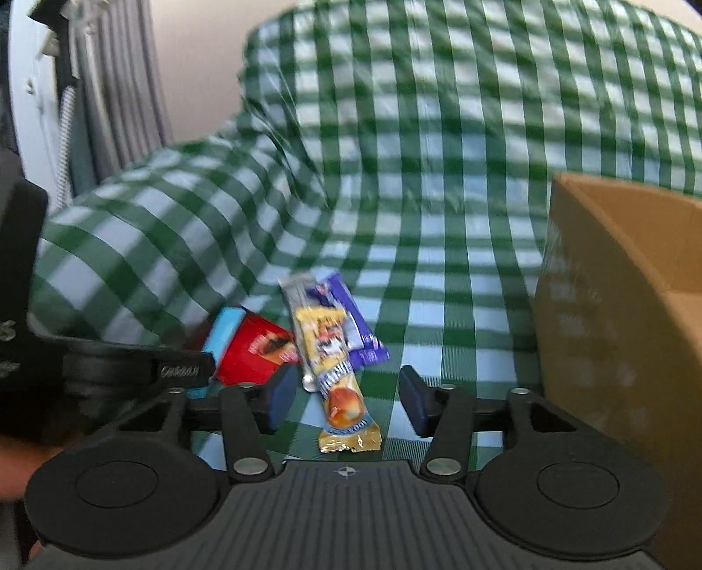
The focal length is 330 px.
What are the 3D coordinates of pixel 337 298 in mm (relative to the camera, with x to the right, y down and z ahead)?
(-10, 3, 289)

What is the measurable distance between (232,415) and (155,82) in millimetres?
935

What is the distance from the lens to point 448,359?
24.7cm

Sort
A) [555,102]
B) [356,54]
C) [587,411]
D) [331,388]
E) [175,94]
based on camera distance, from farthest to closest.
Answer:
[175,94], [356,54], [555,102], [331,388], [587,411]

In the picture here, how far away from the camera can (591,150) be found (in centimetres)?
33.3

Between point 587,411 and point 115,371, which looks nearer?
point 115,371

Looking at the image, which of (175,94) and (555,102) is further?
(175,94)

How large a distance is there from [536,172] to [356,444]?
406 millimetres

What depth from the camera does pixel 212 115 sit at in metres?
0.676

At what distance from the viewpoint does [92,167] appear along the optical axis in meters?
0.513

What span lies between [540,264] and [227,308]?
34.5cm

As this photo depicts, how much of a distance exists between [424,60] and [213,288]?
0.408 metres

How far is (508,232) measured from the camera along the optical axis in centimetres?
38.5

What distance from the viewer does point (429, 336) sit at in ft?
0.888

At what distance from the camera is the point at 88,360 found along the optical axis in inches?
3.57

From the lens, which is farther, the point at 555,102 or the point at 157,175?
the point at 555,102

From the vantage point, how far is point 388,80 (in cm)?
39.0

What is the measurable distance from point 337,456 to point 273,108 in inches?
18.29

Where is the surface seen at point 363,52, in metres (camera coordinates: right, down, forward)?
(0.021, -0.356, 0.383)

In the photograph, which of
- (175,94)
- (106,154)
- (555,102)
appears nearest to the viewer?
(555,102)

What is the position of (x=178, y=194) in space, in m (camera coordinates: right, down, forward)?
(-0.168, -0.099, 0.280)

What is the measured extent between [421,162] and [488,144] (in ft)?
0.320

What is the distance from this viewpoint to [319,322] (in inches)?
9.89
